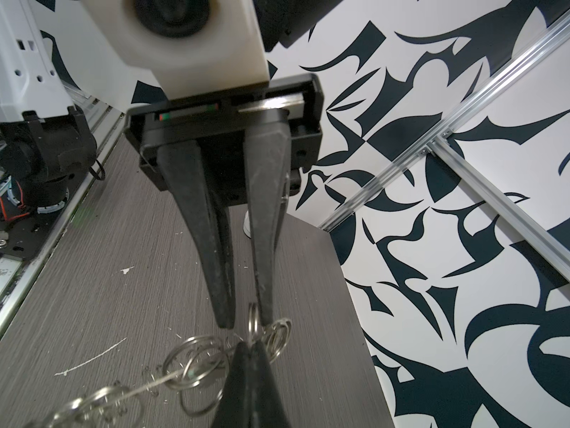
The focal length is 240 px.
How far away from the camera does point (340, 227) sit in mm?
923

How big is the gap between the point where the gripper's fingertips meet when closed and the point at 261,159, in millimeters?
77

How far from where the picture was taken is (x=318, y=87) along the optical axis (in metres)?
0.130

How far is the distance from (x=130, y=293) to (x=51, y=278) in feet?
0.332

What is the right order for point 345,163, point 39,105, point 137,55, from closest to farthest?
point 137,55, point 39,105, point 345,163

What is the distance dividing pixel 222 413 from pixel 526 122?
0.815m

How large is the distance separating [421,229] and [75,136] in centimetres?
77.4

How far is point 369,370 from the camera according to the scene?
61.3cm

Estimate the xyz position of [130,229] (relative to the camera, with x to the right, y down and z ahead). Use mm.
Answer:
(-279, 27, 394)

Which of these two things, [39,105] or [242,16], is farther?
[39,105]

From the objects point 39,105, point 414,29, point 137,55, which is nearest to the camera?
point 137,55

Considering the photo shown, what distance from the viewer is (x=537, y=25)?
61.9cm

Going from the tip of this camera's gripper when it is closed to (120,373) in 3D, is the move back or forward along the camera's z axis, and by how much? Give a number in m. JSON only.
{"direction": "forward", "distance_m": 0.184}

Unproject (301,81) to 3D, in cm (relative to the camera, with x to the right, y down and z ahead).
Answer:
(0.7, -6.6, 13.1)

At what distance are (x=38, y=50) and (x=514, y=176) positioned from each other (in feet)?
2.788

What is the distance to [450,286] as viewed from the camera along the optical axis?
24.15 inches

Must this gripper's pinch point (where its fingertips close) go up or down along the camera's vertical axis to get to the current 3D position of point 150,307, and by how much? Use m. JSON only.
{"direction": "down", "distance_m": 0.085}

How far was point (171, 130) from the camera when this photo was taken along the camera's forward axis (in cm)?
11.9

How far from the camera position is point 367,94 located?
2.145 ft

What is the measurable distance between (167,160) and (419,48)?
27.21 inches

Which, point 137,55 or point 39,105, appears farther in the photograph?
point 39,105

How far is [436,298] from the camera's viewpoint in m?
0.624

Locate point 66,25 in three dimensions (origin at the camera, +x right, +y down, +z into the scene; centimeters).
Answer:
(-44.4, -36.2, 43.1)

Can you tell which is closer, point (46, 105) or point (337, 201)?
point (46, 105)

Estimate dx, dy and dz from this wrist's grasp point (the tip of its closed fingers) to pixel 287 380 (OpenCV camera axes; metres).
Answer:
(0.017, 0.231, 0.345)

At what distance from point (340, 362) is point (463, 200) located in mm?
470

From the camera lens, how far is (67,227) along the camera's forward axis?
1.073ft
